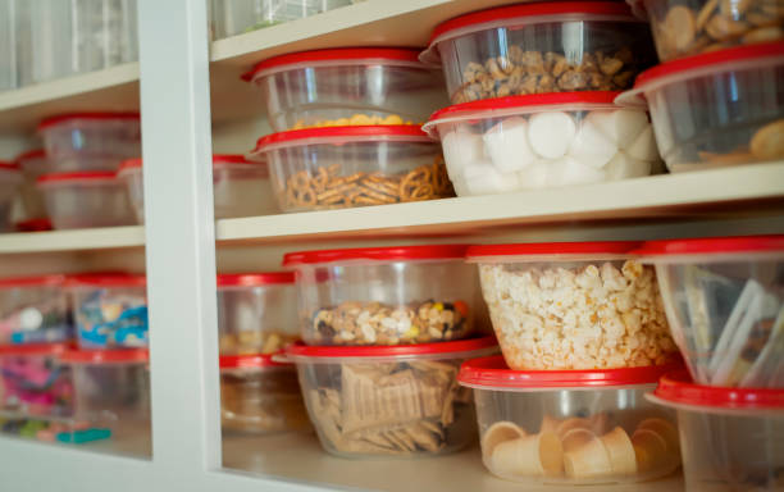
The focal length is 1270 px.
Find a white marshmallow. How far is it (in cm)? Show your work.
Location: (551, 133)
Edges: (530, 145), (573, 121)
Size in pixels = sqrt((573 - 530)^2 + (145 - 121)^2) = 49 px
Physical size: about 3.8 cm
Depth = focal length * physical size / size in pixels = 1270 * 3.8 / 49 = 98.5 cm
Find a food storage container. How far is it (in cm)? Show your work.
Location: (542, 142)
Edges: (424, 130), (652, 140)
Size in pixels = sqrt((652 - 424)^2 + (140 - 130)^2) = 228 px
Physical size: about 17.9 cm
Depth = focal length * physical size / size in pixels = 1270 * 17.9 / 228 = 99.7 cm
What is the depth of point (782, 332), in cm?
89.0
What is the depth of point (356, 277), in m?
1.16
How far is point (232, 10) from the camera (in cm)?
119.3
